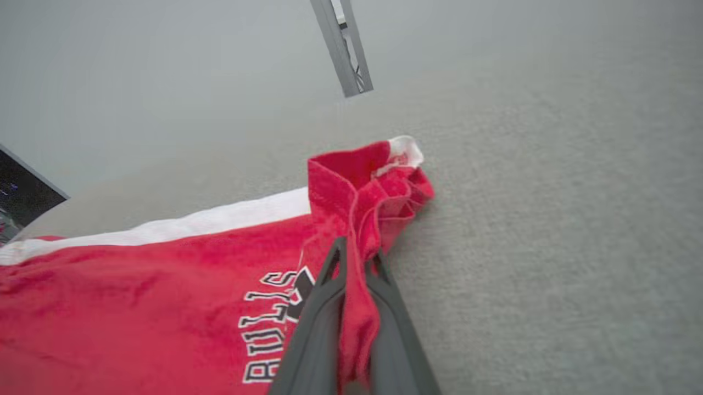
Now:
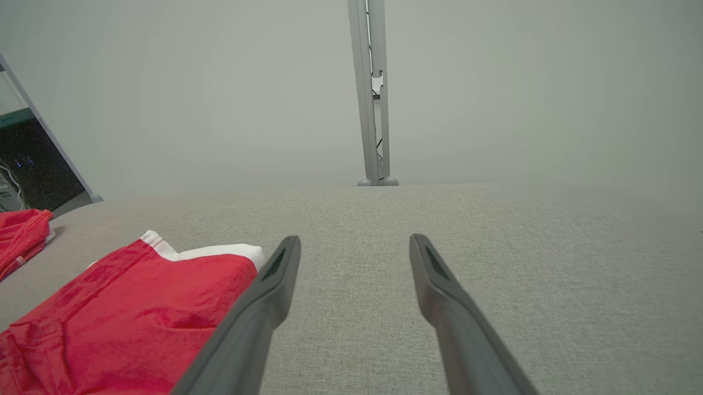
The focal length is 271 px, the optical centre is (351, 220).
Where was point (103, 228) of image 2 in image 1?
[51, 226]
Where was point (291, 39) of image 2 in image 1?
out of view
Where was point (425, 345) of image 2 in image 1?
[439, 270]
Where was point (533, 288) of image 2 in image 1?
[598, 149]
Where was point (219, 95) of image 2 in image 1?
[152, 48]
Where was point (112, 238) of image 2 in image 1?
[56, 234]
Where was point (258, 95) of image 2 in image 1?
[194, 33]
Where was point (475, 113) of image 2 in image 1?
out of view
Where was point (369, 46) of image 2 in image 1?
out of view
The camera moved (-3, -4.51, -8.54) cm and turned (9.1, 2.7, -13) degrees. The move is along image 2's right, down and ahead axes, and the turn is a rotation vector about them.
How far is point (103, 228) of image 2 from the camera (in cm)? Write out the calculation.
Match in image 1: (51, 226)
Lens distortion: too large to triangulate
Depth by eye ≈ 42.7 cm
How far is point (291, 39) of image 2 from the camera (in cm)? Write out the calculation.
Match in image 1: out of view, so can't triangulate
Depth by eye ≈ 58.3 cm
